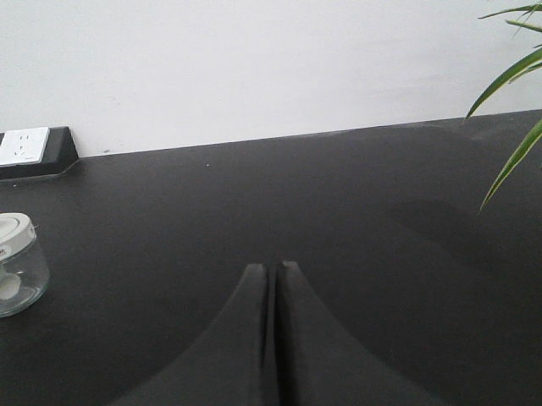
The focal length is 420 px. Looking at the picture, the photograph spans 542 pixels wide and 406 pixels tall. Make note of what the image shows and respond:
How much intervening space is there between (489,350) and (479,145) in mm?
491

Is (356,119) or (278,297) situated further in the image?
(356,119)

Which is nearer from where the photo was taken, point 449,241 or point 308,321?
point 308,321

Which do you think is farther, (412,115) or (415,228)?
(412,115)

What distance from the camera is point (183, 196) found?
641 millimetres

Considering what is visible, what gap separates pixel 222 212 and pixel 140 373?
0.272m

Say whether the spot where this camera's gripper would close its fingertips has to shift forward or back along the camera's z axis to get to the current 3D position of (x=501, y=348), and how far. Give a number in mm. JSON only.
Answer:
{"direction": "forward", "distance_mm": 201}

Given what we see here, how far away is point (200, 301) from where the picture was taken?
40.6 cm

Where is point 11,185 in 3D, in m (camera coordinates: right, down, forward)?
(-0.465, -0.007, 0.756)

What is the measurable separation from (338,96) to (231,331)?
81.2 centimetres

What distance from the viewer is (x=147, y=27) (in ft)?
2.538

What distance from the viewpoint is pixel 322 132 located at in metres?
0.880

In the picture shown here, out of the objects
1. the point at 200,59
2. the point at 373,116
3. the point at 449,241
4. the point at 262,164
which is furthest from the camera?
the point at 373,116

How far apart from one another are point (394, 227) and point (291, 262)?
0.451ft

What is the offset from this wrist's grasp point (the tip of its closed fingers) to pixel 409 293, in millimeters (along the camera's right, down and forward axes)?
(126, 66, 267)

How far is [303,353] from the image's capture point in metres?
0.076

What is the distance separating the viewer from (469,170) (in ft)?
2.082

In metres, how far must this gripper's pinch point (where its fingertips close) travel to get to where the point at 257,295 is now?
0.024

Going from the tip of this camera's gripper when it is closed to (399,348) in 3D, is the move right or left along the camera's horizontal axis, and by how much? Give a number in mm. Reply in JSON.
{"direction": "right", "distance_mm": 99}

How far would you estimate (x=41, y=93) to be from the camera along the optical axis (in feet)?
2.681

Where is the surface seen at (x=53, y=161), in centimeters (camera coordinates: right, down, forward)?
(-40.4, -5.1, 78.4)

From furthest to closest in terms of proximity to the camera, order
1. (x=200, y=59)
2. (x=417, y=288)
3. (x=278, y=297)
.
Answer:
(x=200, y=59) → (x=417, y=288) → (x=278, y=297)

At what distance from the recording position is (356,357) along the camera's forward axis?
0.245 feet

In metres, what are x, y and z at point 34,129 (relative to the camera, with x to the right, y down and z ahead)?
(-0.466, -0.117, 0.832)

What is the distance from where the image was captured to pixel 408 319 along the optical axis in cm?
35.7

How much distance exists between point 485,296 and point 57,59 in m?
0.797

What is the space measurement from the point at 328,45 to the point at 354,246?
1.574 feet
